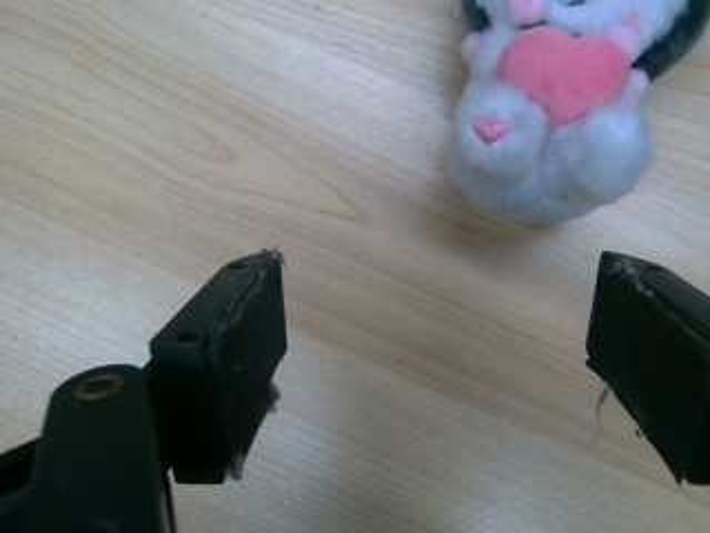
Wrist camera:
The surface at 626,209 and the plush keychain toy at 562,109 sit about 64 mm from each other.
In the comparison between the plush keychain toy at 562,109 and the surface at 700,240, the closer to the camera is the plush keychain toy at 562,109.
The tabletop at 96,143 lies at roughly 170 mm from the camera.
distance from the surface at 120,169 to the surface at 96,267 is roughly 33 mm
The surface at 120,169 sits 169 mm from the camera.
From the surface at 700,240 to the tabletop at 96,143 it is 206 mm.
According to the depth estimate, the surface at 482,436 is 150 mm from the camera.
